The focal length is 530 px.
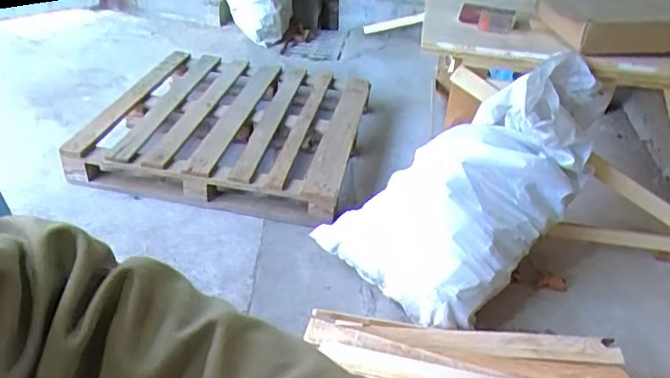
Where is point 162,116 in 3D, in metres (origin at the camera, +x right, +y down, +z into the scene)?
(-0.804, -0.339, 2.466)

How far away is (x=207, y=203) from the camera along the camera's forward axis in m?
1.871

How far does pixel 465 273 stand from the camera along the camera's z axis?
1.263 metres

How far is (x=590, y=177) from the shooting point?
5.162 ft

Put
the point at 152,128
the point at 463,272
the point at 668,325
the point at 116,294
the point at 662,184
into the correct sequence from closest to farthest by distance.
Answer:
the point at 116,294 < the point at 463,272 < the point at 668,325 < the point at 662,184 < the point at 152,128

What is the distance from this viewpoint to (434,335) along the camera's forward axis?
1191 mm

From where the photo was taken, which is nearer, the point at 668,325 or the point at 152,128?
the point at 668,325

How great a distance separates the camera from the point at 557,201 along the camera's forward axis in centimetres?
141.4

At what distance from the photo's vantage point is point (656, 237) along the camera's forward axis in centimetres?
163.9

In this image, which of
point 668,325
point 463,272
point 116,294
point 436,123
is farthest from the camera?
point 436,123

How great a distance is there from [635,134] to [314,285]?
6.264 feet

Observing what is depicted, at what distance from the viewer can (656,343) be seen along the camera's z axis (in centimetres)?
142.1

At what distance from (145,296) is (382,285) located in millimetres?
1175

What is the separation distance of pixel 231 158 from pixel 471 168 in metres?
1.278

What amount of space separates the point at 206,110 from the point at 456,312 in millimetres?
1880

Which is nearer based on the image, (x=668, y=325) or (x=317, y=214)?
(x=668, y=325)

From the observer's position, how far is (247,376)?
26.0 centimetres

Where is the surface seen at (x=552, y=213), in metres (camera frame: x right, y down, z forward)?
(0.578, 0.065, 1.407)

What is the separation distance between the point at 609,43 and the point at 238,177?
122.9 cm

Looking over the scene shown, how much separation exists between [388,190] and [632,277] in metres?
0.806

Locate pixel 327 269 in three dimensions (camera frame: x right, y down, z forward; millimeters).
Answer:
(-22, 241, 1583)

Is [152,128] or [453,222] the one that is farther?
[152,128]

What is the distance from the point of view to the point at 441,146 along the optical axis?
1.487 meters
